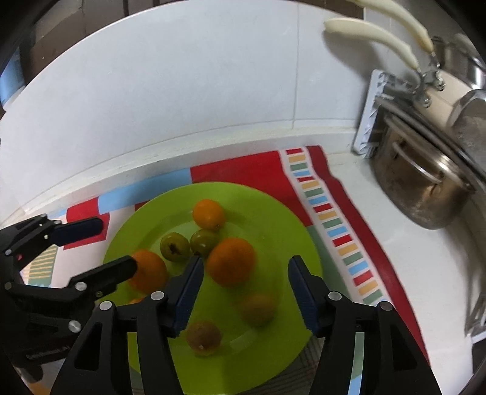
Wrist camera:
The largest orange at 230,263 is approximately 4.2 cm in width.
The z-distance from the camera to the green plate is 11.0 cm.
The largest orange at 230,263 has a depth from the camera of 14.0 cm.
